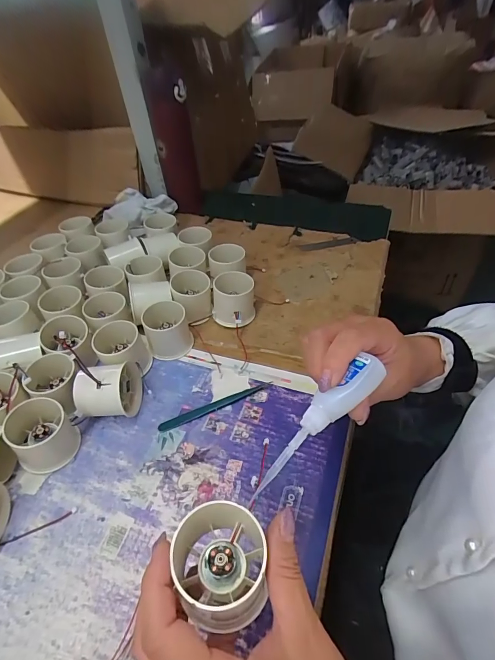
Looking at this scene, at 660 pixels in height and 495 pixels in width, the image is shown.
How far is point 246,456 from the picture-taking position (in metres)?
0.340

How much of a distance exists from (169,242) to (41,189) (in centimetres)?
37.3

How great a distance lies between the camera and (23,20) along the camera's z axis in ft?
1.894

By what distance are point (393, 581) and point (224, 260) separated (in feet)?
1.309

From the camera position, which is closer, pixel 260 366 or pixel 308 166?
pixel 260 366

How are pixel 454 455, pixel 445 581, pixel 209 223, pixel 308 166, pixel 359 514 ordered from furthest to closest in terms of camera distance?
pixel 308 166 → pixel 209 223 → pixel 359 514 → pixel 454 455 → pixel 445 581

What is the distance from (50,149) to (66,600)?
2.213 feet

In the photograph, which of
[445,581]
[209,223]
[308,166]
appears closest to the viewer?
[445,581]

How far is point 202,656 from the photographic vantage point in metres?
0.157

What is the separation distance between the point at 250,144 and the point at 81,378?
39.63 inches

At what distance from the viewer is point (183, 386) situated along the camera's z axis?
402 millimetres

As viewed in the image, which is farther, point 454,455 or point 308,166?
point 308,166

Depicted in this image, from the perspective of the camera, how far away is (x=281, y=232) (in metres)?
0.613

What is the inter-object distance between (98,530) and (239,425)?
154 millimetres

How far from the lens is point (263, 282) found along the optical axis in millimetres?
522

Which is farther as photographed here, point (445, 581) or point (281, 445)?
point (281, 445)

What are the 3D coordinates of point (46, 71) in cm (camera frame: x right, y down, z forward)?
(-34.8, -44.6, 61.6)

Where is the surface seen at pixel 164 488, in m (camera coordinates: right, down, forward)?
(-0.076, 0.145, 0.322)

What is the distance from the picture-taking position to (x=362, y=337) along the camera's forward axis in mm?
244

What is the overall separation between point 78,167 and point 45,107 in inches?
5.85

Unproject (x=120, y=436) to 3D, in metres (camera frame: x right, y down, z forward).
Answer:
(-0.130, 0.110, 0.361)

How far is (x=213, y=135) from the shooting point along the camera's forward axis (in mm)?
976

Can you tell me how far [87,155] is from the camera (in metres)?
0.631
